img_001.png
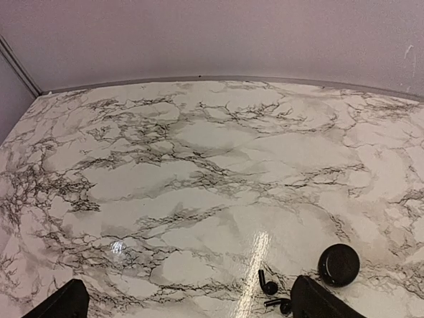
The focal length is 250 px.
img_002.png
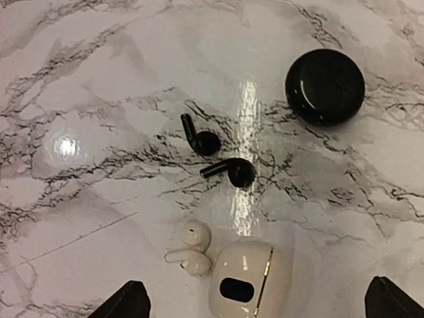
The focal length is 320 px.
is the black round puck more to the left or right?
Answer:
Right
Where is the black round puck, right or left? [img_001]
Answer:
Right
